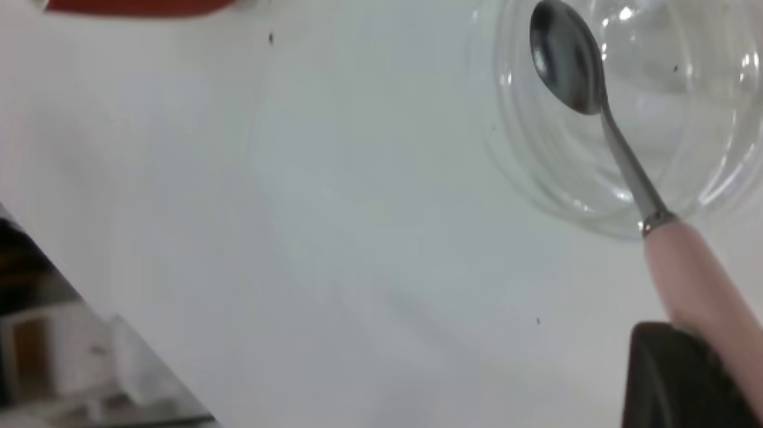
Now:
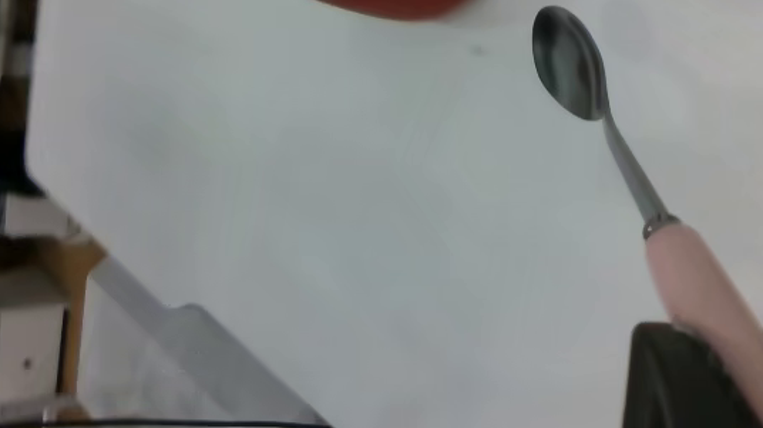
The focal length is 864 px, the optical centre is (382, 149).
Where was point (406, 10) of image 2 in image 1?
[177, 9]
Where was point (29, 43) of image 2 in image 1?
hidden
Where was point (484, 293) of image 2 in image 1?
[315, 299]
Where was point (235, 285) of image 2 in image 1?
[140, 296]
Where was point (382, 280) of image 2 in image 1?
[240, 288]
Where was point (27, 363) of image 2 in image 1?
[94, 349]
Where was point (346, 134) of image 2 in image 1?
[189, 137]
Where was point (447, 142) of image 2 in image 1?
[263, 141]
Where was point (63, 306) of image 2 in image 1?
hidden
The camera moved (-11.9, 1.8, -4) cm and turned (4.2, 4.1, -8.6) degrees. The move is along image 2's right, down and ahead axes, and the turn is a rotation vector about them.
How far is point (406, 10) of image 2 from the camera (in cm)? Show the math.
Match in image 1: (177, 9)
Lens distortion: small
Corrected for the turn = (177, 9) rotated by (-4.2, -4.1, 8.6) degrees = (132, 37)
Disparity in x = 132 - 406 = -274 px
Pixels from centre = 132 - 382 = -250 px
Depth = (focal length * move right - pixels from centre * move ahead) / disparity = (864 * (-11.9) - (-250) * (-4)) / (-274) = (-10281.6 - 1000) / (-274) = -11281.6 / (-274) = 41.2 cm
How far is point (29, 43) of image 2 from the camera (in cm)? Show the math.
Match in image 1: hidden, so can't triangulate
Depth by eye ~ 132.5 cm
